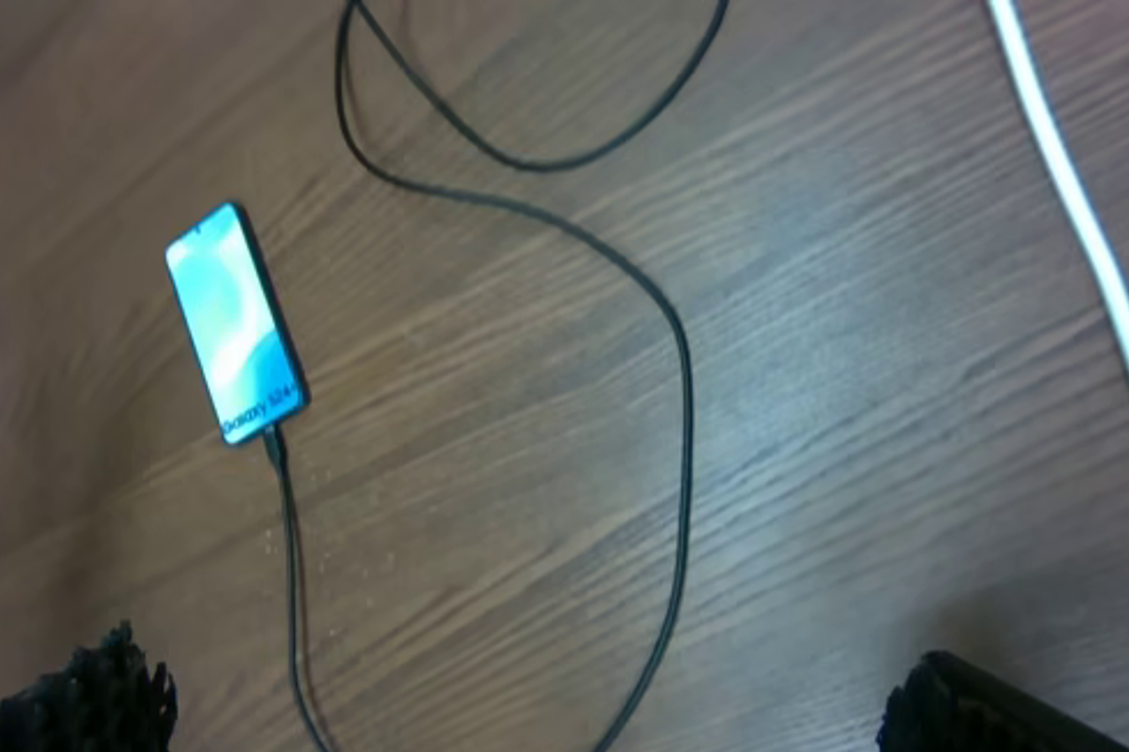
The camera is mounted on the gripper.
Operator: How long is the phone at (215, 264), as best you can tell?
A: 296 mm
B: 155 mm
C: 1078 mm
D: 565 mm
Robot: B
